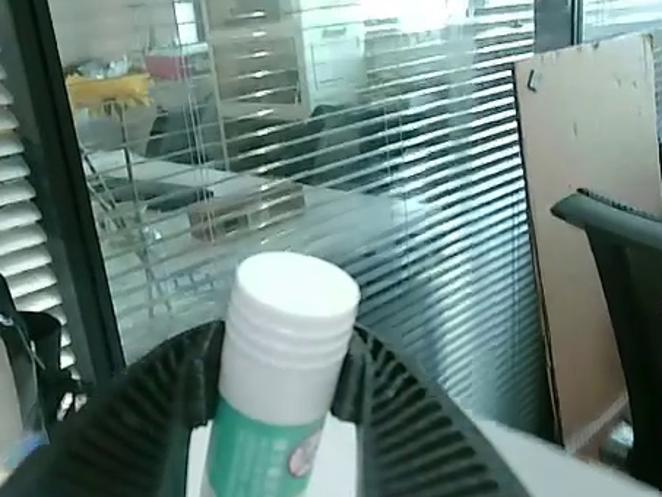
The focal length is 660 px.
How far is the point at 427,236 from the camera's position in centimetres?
103.9

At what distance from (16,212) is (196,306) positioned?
244 mm

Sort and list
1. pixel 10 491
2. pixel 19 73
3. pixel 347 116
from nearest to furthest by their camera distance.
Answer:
1. pixel 10 491
2. pixel 19 73
3. pixel 347 116

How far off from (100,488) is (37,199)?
22.19 inches

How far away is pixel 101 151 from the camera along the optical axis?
653 mm

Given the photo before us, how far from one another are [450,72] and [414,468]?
97.5 centimetres

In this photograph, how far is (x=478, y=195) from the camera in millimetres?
1106

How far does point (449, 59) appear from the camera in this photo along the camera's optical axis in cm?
100.5

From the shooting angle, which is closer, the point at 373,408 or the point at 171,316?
the point at 373,408

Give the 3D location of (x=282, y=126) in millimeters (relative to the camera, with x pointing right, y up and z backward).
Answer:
(-59, 151, -811)

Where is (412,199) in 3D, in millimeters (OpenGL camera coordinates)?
(121, 73, -999)

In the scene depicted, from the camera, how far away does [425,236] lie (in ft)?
3.398

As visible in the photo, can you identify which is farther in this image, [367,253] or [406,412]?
[367,253]

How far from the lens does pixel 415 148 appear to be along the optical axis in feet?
3.235

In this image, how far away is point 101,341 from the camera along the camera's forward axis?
642mm

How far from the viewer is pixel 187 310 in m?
0.757

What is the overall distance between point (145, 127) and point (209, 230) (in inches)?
5.63

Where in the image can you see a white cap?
[288,307]
